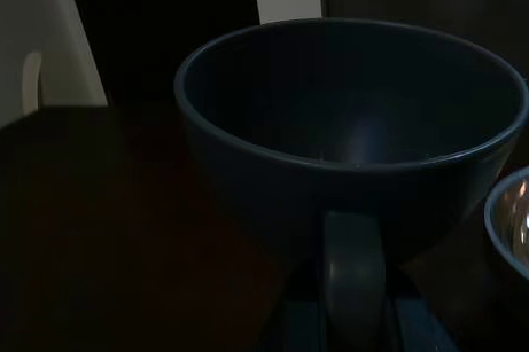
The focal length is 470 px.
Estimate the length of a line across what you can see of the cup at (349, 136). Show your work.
True size ~ 7.8 cm
Endpoints: (191, 138), (519, 135)
Size in the image = sqrt((519 - 191)**2 + (138 - 135)**2) = 328 px
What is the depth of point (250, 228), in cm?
12.3
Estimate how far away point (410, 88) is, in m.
0.178
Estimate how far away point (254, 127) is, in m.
0.181
